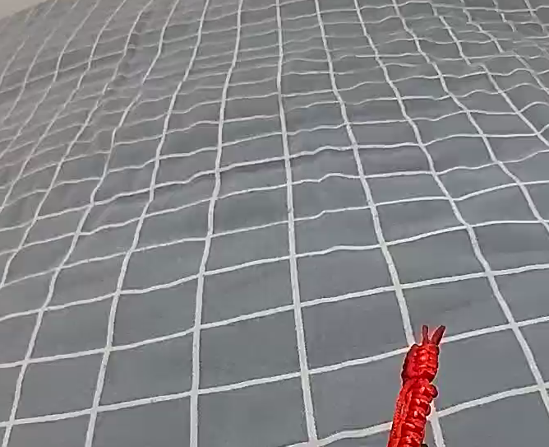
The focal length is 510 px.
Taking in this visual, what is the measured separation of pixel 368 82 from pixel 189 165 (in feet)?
0.604

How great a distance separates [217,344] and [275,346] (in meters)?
0.028

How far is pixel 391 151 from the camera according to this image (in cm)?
35.1

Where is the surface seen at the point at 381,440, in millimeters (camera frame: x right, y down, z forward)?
(40, 82, 176)

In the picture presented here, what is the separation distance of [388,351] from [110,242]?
0.192m

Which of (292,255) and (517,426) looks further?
(292,255)

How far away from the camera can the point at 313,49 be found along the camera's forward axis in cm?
52.7

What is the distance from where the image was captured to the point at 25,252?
0.329 meters

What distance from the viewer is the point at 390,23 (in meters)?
0.573

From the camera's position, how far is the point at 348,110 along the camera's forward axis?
40.6 centimetres

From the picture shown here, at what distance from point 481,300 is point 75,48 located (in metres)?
0.637

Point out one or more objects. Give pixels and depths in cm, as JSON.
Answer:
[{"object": "grey checked bedspread", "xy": [228, 175], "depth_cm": 35.2}]

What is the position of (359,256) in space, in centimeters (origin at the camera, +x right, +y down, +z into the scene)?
(4.5, 1.7, 26.5)

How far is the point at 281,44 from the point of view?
0.551 meters

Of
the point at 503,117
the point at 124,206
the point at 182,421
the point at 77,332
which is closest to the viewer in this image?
the point at 182,421

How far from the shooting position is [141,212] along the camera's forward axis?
0.335 meters

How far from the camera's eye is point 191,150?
39.0 centimetres
